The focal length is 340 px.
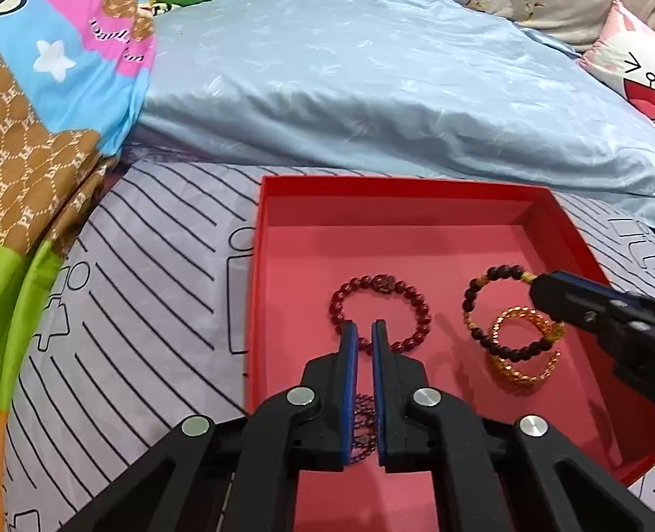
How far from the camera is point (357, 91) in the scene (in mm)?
343

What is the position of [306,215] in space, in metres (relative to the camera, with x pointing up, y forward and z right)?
(0.037, 0.251, -0.015)

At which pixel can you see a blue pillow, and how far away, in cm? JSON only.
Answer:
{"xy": [392, 85], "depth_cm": 36.4}

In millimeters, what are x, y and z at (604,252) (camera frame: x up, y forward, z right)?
(8, 269, 284)

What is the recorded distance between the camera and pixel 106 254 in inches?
9.07

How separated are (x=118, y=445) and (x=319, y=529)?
120mm

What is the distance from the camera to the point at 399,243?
0.257 meters

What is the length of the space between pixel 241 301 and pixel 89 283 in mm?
124

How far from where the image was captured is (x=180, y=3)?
0.607 meters

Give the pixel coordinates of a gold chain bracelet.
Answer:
(523,372)

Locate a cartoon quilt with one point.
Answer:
[0,102]

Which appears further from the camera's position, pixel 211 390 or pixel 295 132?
pixel 295 132

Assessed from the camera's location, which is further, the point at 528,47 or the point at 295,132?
the point at 528,47

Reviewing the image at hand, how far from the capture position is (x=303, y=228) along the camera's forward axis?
0.258 metres

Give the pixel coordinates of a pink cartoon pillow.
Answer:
(643, 68)

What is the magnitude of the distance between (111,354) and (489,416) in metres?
0.238

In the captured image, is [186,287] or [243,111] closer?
[186,287]

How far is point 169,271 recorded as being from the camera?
8.98 inches

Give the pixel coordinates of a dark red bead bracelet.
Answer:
[422, 305]

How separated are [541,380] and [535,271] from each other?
103 millimetres

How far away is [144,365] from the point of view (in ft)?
0.608

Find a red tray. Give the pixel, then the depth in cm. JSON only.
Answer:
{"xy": [273, 241], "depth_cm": 24.8}

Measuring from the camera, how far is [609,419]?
167 millimetres
